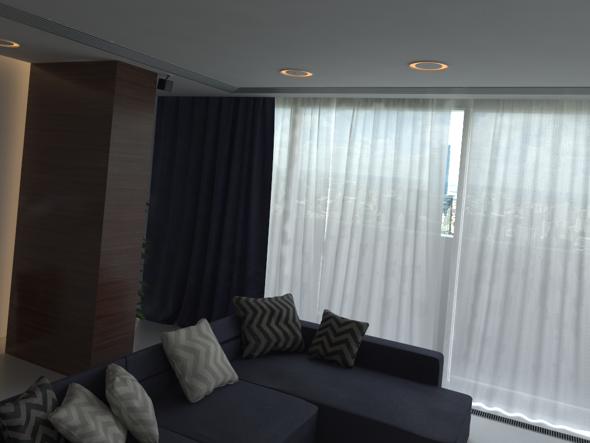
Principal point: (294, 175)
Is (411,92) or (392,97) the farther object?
(392,97)

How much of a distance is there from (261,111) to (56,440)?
11.7 feet

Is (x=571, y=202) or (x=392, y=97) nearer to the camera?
(x=571, y=202)

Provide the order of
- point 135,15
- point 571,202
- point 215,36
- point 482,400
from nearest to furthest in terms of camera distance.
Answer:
point 135,15, point 215,36, point 571,202, point 482,400

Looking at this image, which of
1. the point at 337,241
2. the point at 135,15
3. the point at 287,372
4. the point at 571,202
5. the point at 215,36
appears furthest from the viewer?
the point at 337,241

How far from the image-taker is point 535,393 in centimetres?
403

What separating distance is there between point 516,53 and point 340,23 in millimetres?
1043

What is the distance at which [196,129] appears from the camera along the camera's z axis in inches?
221

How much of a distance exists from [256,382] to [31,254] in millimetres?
2271

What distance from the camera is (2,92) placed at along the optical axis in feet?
14.4

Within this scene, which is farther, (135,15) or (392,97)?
(392,97)

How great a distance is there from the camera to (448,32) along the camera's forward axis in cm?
255

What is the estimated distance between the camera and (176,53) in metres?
3.58

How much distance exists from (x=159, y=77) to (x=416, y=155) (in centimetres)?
243

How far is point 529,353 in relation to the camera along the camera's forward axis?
412 centimetres

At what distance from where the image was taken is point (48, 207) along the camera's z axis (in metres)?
4.29

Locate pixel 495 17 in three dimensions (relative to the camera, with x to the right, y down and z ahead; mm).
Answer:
(898, -711, 2277)

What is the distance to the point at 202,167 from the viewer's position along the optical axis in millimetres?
5637

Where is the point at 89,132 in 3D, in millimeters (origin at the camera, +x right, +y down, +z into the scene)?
(-1656, -347, 4103)

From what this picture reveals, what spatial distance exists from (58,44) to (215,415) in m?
2.72

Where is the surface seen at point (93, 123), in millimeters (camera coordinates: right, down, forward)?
(-1617, -419, 4086)

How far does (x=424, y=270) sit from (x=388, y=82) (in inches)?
68.2

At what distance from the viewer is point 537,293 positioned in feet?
13.4
